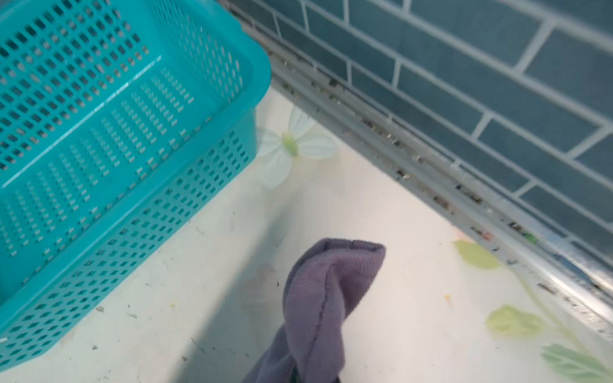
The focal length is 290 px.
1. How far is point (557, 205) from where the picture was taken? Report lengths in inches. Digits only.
10.2
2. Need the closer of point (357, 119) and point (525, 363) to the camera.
point (525, 363)
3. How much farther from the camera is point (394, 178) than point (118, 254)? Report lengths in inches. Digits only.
2.0
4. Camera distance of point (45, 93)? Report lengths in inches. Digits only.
12.8
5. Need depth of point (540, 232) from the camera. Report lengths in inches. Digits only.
11.3
